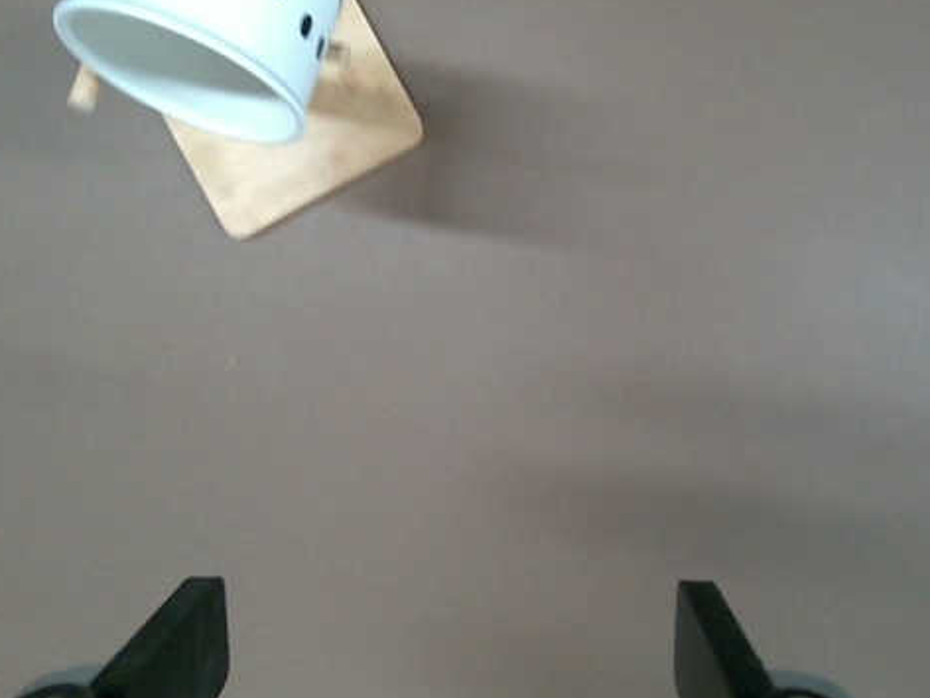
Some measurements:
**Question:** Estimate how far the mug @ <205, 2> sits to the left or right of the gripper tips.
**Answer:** Left: 92mm

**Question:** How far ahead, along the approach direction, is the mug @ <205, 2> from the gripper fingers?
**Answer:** Roughly 114mm

